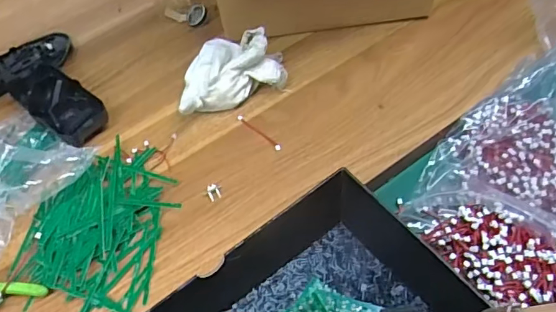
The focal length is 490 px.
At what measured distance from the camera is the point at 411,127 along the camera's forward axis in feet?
1.51

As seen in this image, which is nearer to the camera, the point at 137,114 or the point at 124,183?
the point at 124,183

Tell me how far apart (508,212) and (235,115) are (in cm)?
25.7

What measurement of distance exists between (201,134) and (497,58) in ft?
1.01

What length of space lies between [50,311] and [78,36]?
1.064 feet

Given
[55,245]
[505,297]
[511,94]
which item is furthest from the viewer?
[511,94]

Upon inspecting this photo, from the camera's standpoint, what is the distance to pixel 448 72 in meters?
0.50

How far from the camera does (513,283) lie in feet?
1.22

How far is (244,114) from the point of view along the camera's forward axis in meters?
0.48

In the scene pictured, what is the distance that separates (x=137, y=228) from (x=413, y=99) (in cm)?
28.3

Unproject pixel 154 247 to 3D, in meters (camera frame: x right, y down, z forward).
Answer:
(-0.102, 0.075, 0.408)

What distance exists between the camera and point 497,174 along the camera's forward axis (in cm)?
42.5

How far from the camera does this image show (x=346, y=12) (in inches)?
21.05

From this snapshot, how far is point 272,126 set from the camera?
0.47 metres

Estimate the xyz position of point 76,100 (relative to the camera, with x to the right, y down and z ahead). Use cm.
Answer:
(-19.8, -5.5, 48.5)

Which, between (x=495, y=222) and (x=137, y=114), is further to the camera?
(x=137, y=114)

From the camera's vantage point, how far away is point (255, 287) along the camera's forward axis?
400mm

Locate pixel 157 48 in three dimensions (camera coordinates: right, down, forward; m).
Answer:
(-0.135, -0.121, 0.554)

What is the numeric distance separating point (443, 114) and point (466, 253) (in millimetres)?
136

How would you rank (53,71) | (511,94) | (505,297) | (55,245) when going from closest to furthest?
1. (505,297)
2. (55,245)
3. (511,94)
4. (53,71)

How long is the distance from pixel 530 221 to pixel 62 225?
0.38 meters

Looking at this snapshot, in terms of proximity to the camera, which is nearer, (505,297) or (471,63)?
(505,297)

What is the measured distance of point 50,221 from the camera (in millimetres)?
422
